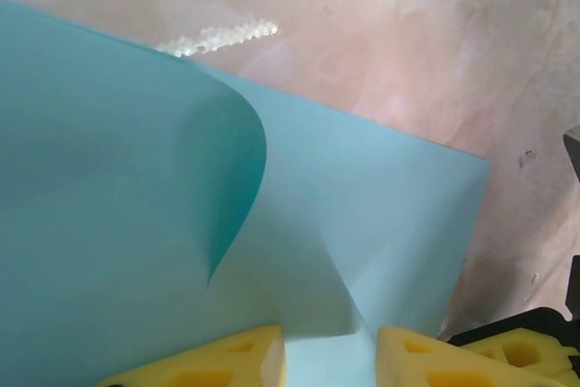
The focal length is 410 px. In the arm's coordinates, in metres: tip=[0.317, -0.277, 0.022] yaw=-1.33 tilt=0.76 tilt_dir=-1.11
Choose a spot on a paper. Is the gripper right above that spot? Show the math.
Paper: at (349, 245)
Where the gripper would land: (308, 331)
Gap right in the image ≈ 0.013 m
Gap up in the image ≈ 0.018 m
Image right, in the arm's axes = (cos(yaw), sin(yaw)) = (cos(-1.33), sin(-1.33)) = (0.238, -0.971)
Image up, in the arm's axes = (-sin(yaw), cos(yaw)) = (0.971, 0.238)
Move = gap right * image right + gap up * image up = 0.013 * (0.238, -0.971) + 0.018 * (0.971, 0.238) = (0.021, -0.008) m
Goal = tip + move = (0.317, -0.277) + (0.021, -0.008) = (0.338, -0.285) m
Length of the move = sqrt(0.021^2 + (-0.008)^2) = 0.022 m
Lined up (within 0.02 m)? 0.022 >= 0.02, so no
